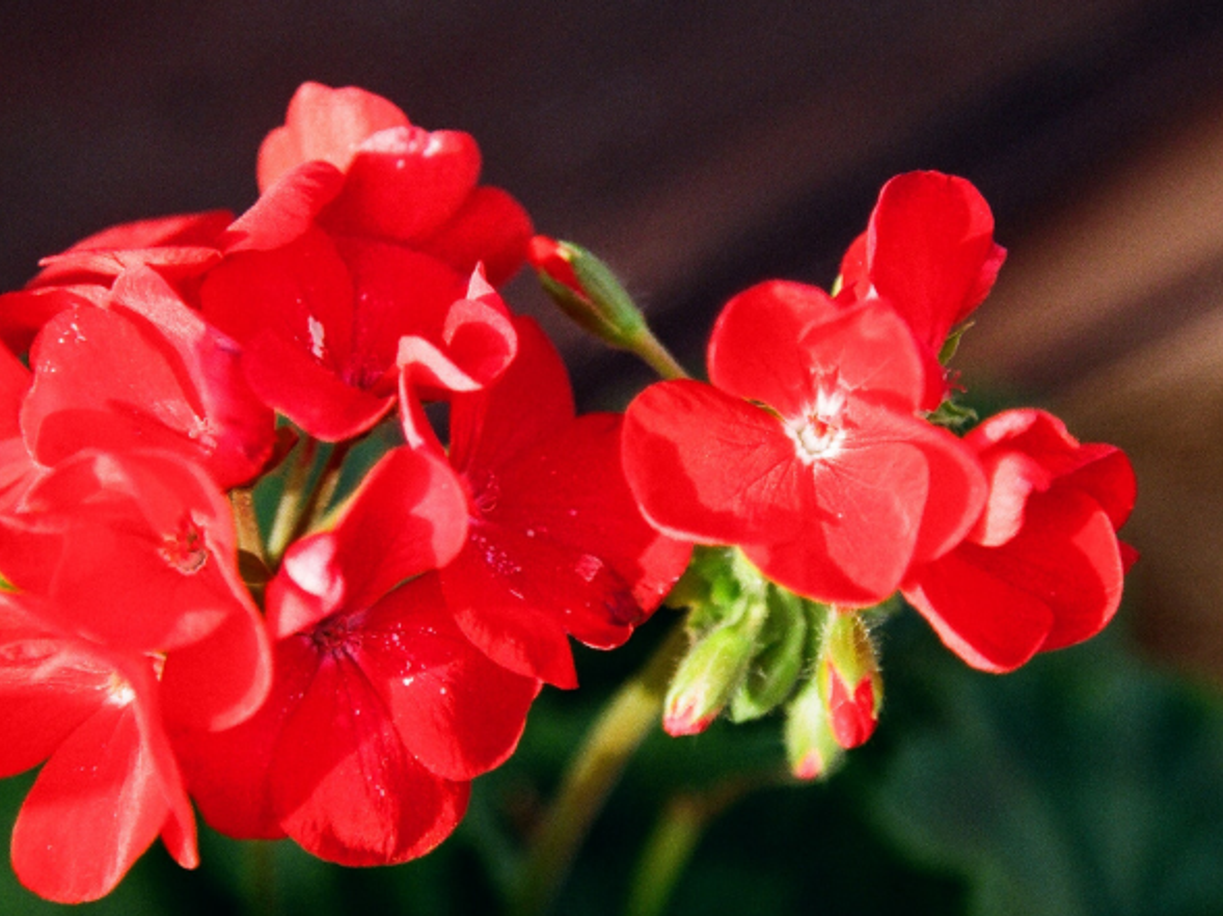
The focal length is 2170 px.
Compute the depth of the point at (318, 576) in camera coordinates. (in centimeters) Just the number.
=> 20.4
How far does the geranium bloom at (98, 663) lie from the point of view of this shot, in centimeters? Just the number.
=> 21.7
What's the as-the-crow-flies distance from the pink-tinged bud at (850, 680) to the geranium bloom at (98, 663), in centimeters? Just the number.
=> 7.9
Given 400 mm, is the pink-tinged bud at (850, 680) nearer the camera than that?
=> yes
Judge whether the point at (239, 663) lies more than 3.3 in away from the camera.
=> yes
